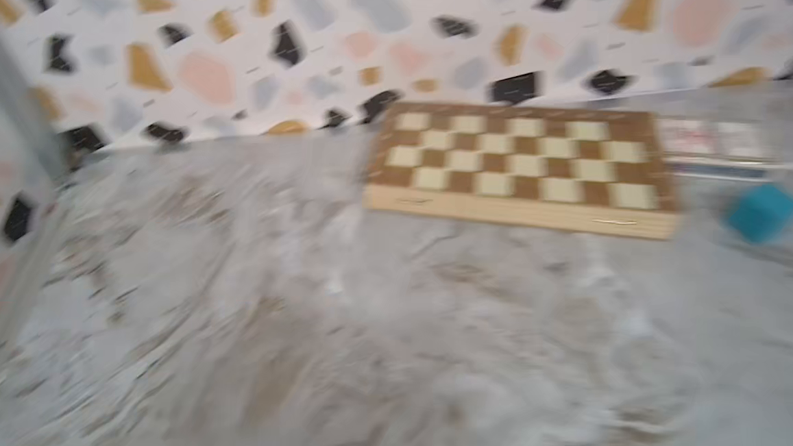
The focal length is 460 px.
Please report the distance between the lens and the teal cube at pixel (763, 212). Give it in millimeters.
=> Around 333 millimeters.
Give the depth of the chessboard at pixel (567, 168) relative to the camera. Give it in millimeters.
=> It's about 378 millimeters away.
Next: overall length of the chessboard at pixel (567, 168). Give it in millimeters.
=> Approximately 239 millimeters.
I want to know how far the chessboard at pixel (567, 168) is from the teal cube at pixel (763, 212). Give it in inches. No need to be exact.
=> It comes to 5 inches.
